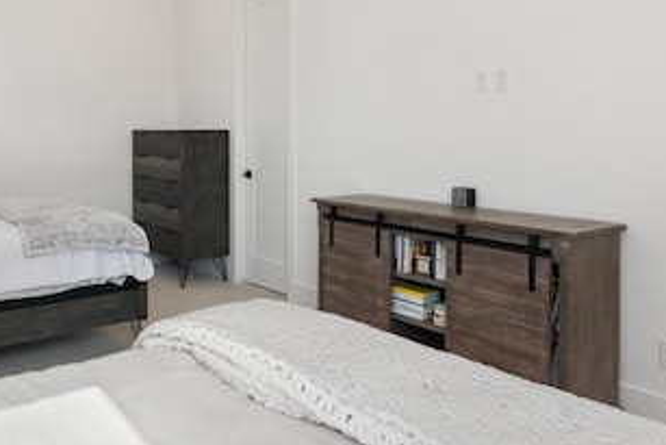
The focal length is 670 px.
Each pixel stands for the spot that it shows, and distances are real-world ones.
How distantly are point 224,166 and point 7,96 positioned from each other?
5.61 ft

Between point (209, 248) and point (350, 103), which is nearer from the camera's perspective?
point (350, 103)

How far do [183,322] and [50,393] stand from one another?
1.34 feet

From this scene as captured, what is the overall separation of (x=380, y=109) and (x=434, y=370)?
252 cm

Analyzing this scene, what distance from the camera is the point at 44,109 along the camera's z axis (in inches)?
198

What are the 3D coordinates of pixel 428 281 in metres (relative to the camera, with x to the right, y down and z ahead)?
(0.43, 0.25, 3.12)

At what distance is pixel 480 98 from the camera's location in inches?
127

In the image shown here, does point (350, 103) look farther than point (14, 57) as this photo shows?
No

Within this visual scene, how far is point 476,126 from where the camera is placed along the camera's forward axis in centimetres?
326

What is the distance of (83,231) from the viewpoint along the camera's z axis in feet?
11.1

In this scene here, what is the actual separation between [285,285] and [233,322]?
3.02 metres

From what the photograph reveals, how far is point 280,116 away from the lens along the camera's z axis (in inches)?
184

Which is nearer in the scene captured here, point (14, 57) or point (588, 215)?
point (588, 215)

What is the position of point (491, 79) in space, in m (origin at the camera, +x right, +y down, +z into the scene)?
(0.75, -0.69, 3.16)

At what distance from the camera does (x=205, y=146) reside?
494 centimetres

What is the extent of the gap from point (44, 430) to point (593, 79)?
95.7 inches

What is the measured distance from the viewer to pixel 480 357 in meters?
2.88

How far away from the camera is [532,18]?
296cm

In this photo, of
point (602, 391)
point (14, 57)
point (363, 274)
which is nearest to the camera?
point (602, 391)

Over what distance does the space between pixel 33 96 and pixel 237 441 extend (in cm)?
454

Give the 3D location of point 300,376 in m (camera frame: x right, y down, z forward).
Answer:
(-0.07, 0.29, 1.35)

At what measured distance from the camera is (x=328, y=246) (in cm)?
358

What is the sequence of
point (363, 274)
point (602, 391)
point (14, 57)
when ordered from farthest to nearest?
1. point (14, 57)
2. point (363, 274)
3. point (602, 391)
